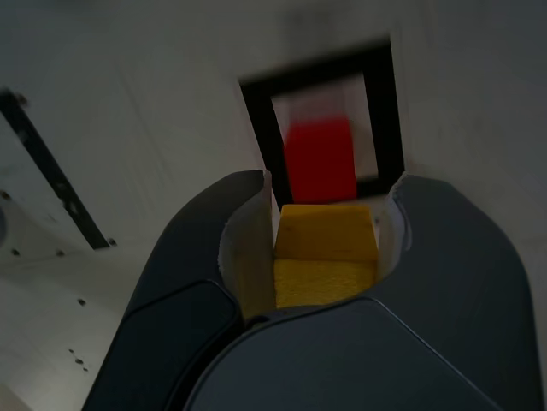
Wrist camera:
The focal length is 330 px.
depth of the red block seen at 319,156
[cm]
roughly 19.4 centimetres
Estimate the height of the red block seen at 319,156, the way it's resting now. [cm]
roughly 4.9 centimetres
